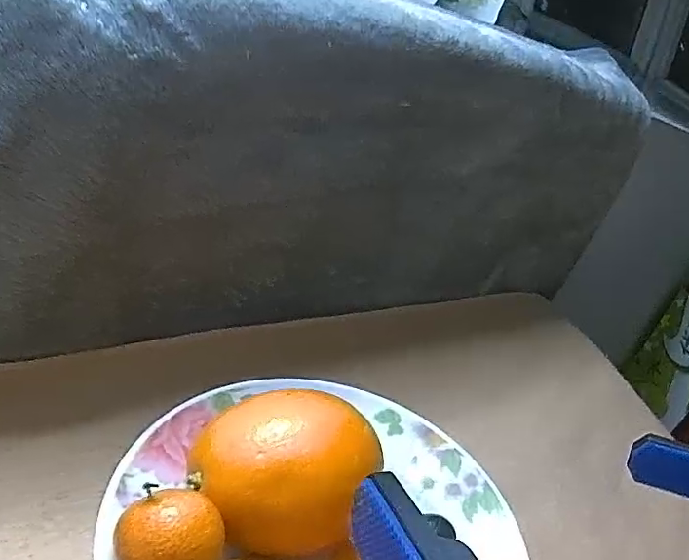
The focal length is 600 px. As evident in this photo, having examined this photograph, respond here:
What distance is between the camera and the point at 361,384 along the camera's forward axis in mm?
321

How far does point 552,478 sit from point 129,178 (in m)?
0.278

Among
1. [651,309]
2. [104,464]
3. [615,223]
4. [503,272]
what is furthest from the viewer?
[651,309]

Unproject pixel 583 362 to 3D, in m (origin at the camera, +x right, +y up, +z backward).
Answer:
(0.187, -0.058, -0.432)

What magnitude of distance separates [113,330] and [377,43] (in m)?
0.176

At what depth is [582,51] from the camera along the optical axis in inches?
16.38

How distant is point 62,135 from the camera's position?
18.5cm

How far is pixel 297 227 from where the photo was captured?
0.288 meters

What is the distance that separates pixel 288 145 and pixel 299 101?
0.020 metres

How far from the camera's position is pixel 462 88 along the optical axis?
0.975ft

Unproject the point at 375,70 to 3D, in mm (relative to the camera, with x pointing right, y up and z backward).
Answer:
(18, 93, -260)

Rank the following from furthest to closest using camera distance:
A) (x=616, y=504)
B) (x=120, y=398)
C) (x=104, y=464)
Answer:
(x=616, y=504) → (x=120, y=398) → (x=104, y=464)

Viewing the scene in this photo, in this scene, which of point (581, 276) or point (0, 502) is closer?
point (0, 502)

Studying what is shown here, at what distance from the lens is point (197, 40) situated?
0.202 meters

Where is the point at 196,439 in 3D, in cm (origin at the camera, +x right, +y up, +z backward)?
(-5.4, -6.0, -21.3)

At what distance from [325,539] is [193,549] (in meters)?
0.054

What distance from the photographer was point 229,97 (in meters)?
0.222

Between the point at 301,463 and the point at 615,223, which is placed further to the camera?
the point at 615,223

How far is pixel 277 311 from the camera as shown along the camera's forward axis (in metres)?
0.318

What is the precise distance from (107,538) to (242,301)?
0.471 ft

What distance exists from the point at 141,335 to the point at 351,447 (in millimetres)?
119

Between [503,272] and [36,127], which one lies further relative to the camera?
[503,272]

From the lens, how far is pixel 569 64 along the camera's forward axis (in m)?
0.356
